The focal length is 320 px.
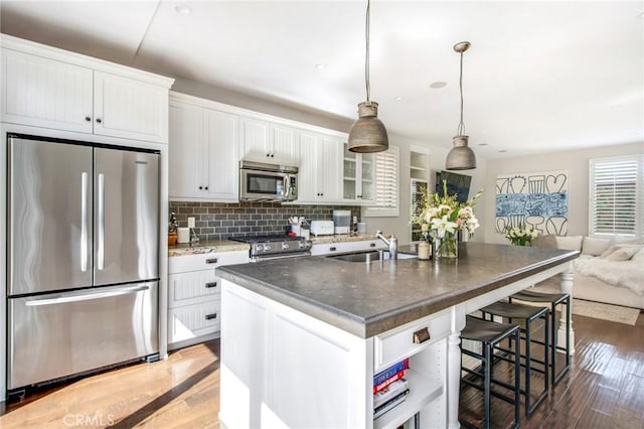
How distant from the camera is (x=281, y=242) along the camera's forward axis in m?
3.48

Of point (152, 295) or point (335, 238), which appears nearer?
point (152, 295)

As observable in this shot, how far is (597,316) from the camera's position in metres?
3.91

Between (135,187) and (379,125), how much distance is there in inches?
75.6

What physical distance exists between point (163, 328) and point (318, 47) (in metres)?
2.66

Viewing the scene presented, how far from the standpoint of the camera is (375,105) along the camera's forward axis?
1.95 m

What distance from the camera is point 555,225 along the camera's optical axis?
22.9 feet

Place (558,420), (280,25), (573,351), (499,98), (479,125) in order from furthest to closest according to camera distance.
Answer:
(479,125) → (499,98) → (573,351) → (280,25) → (558,420)

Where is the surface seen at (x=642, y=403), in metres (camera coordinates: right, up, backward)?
(2.10, -1.24, -2.13)

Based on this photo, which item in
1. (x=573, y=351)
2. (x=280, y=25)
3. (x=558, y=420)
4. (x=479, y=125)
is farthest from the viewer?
(x=479, y=125)

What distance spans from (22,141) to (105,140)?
0.47 m

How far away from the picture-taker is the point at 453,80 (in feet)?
10.8

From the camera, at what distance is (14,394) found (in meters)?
2.12

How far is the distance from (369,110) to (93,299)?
2.35 meters

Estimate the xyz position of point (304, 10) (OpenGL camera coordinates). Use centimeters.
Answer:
(-12, 136, -217)

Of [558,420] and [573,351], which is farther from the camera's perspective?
[573,351]

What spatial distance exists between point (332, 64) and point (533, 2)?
1.54 m

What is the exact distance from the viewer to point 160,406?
206 cm

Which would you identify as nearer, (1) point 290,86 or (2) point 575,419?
(2) point 575,419

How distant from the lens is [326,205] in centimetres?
478

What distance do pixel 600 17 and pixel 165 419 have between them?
12.6 ft

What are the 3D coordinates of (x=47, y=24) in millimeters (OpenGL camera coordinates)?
(-1996, 1380, -2363)

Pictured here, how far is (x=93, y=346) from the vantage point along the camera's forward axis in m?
2.39
